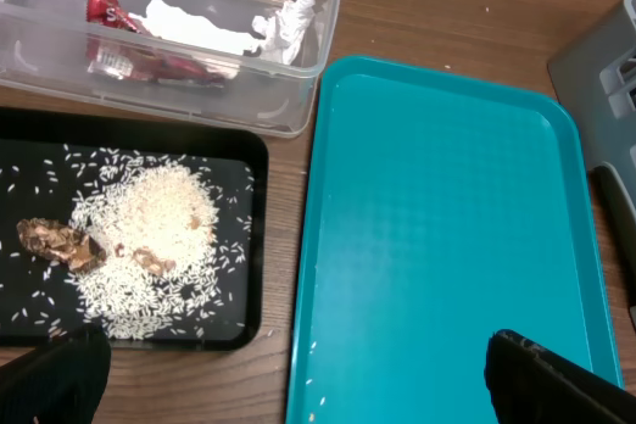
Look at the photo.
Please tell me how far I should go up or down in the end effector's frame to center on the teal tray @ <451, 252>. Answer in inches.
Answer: In the gripper's own frame, the vertical correction needed to align with the teal tray @ <451, 252> is 5.4 inches down.
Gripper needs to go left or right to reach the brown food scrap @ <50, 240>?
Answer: Left, no doubt.
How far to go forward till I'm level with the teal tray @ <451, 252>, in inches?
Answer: About 10.0 inches, forward only.
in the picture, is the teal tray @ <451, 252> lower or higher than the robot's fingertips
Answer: In the picture, the teal tray @ <451, 252> appears higher than the robot's fingertips.
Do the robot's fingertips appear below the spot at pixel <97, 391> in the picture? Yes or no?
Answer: No.
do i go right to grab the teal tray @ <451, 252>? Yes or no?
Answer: Yes.
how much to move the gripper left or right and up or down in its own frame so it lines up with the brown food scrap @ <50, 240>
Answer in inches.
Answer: Move the gripper 7.5 inches to the left and 3.4 inches down.
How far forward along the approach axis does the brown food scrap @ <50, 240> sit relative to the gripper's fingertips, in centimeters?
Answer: 18.9 centimeters along the approach axis.
